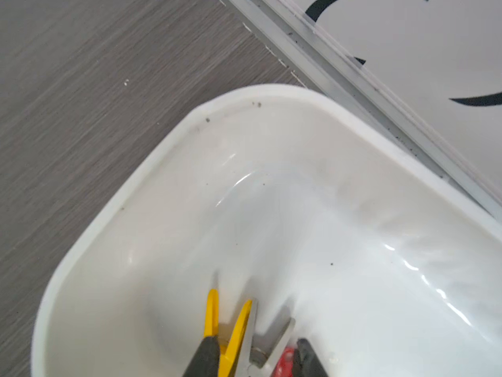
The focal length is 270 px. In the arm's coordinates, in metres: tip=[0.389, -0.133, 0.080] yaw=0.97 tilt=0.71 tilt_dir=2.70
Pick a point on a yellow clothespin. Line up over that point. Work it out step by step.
Yellow clothespin: pixel (235, 342)
Where the gripper would land: (279, 318)
Error right in the image ≈ -0.023 m
Error up in the image ≈ -0.009 m
Image right, in the arm's axes = (cos(yaw), sin(yaw)) = (cos(0.97), sin(0.97)) = (0.565, 0.825)
Image up, in the arm's axes = (-sin(yaw), cos(yaw)) = (-0.825, 0.565)
Move = error right · image right + error up · image up = -0.023 · (0.565, 0.825) + (-0.009) · (-0.825, 0.565) = (-0.006, -0.024) m
Goal = tip + move = (0.389, -0.133) + (-0.006, -0.024) = (0.383, -0.157) m
Length of the move = √((-0.006)² + (-0.024)²) = 0.025 m
Lined up before moving (within 0.02 m)? 0.025 ≥ 0.02, so no
